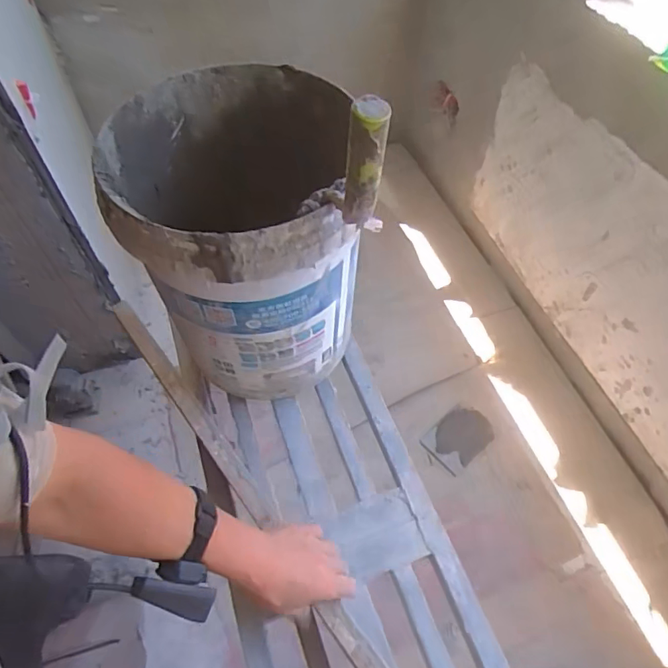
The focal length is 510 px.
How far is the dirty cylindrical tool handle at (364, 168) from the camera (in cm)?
43.2
